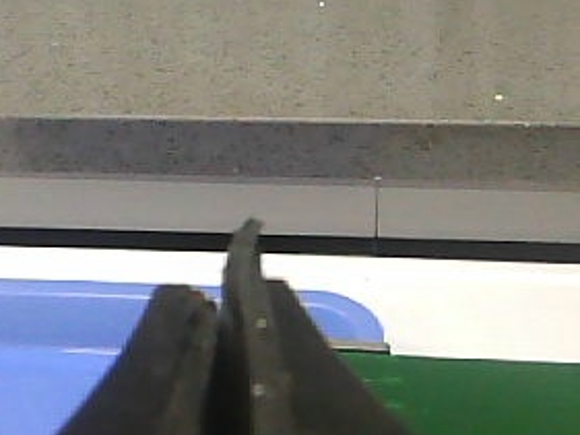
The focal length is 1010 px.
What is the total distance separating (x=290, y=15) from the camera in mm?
724

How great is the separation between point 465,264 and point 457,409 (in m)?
0.22

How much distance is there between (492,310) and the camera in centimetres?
59.3

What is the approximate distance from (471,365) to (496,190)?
18.9 centimetres

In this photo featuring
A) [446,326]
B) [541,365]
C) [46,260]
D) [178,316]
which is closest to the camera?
[178,316]

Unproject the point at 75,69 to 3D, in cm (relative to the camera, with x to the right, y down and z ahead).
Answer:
(-14.0, -9.6, 64.7)

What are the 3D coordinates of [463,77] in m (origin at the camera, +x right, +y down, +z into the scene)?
(0.108, -0.088, 0.633)

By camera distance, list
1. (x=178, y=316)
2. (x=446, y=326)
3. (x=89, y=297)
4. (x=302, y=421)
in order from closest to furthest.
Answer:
(x=302, y=421), (x=178, y=316), (x=89, y=297), (x=446, y=326)

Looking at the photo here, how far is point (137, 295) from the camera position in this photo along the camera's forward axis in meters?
0.55

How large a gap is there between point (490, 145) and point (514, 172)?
2.4 cm

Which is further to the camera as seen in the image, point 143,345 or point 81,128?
point 81,128

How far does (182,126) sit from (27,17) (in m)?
0.21

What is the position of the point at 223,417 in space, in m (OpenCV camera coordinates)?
(-0.007, 0.021, 0.109)

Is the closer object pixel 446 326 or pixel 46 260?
pixel 446 326

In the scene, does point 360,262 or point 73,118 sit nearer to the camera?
point 73,118

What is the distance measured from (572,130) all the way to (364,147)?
0.12 metres

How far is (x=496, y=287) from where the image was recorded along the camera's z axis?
0.61 meters

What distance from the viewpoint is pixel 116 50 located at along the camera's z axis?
26.47 inches

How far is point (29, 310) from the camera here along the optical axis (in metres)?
0.55

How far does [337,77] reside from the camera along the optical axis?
2.083 ft

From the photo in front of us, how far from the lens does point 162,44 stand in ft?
2.24

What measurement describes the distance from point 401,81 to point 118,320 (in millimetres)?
228

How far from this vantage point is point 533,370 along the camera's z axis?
1.454 feet
